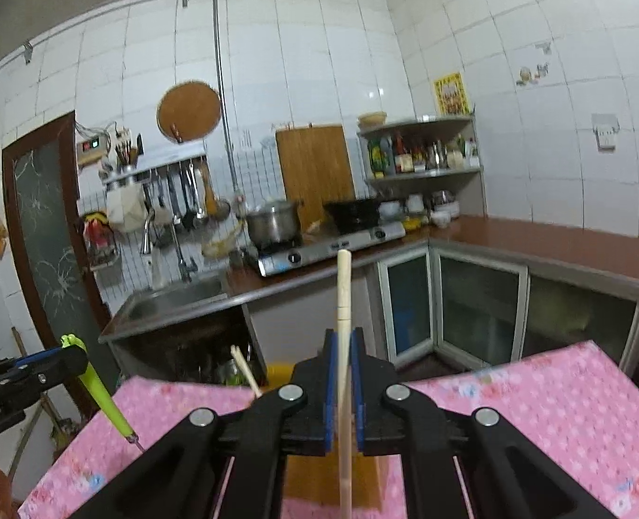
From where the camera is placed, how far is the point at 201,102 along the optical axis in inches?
52.16

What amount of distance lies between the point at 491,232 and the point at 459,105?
2.890ft

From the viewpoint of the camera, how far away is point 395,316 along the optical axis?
135.9 cm

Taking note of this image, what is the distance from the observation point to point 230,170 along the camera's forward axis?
1.48 meters

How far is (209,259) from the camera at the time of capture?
149.5cm

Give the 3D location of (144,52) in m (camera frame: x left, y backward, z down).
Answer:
(1.057, -1.132, -1.197)

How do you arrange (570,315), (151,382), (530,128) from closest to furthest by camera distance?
(151,382) < (570,315) < (530,128)

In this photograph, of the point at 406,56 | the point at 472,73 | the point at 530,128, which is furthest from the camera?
the point at 406,56

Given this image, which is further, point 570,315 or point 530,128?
point 530,128

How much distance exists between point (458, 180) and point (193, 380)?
1.99 m

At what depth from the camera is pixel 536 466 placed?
4.0cm

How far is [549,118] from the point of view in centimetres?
97.3

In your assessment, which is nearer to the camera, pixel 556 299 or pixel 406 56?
pixel 556 299

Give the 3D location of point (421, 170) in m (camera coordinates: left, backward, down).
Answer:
(-0.605, -1.602, -0.538)

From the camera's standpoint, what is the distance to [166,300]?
45.59 inches

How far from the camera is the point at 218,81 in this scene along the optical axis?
1.35m

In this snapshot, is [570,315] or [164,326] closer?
[570,315]

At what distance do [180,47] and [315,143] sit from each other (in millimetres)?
1059

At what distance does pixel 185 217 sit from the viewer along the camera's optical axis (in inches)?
52.13

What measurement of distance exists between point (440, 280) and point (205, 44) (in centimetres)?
188.3

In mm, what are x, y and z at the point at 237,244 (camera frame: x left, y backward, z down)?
(449, -1550, -80)

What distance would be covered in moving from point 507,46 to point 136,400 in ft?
6.87

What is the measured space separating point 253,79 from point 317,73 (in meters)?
0.41
